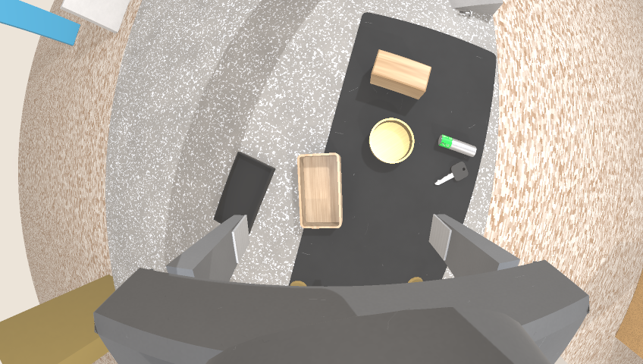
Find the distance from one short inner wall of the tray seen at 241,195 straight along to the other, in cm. 10.1
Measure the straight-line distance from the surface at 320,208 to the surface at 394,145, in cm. 12.3
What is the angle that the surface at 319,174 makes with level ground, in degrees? 0
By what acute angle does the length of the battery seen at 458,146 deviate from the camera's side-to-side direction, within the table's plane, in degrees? 16
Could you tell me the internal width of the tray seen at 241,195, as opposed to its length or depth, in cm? 5.3
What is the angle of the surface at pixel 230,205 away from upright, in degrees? 90
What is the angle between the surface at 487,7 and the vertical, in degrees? 1
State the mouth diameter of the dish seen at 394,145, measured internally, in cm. 4.9
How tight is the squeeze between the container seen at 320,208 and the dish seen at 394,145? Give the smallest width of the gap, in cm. 3.8
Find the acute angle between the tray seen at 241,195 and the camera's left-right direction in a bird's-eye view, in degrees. 66
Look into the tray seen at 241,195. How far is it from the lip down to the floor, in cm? 0.8
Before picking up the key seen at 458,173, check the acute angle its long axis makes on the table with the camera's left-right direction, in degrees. 26
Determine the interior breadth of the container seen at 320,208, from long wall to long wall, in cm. 4.5
